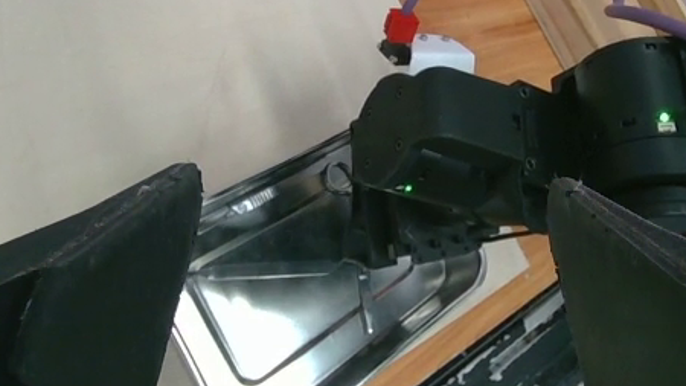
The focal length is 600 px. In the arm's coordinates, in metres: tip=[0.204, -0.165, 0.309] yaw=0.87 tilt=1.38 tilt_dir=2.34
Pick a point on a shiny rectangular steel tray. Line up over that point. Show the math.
Shiny rectangular steel tray: pixel (284, 328)
Spot straight below the gripper: (152, 321)
Error right in the picture ≈ 0.092 m
Error up in the picture ≈ 0.004 m
Picture right, in the arm's axes = (cos(yaw), sin(yaw)) = (cos(0.87), sin(0.87)) = (0.645, 0.764)
Picture up, in the arm's axes = (-sin(yaw), cos(yaw)) = (-0.764, 0.645)
Move = error right × picture right + error up × picture up = 0.092 × (0.645, 0.764) + 0.004 × (-0.764, 0.645) = (0.056, 0.073) m
New position = tip + move = (0.204, -0.165) + (0.056, 0.073) = (0.260, -0.092) m
Length of the move = √(0.056² + 0.073²) = 0.092 m
Lined up already (within 0.02 m)? 0.092 ≥ 0.02, so no
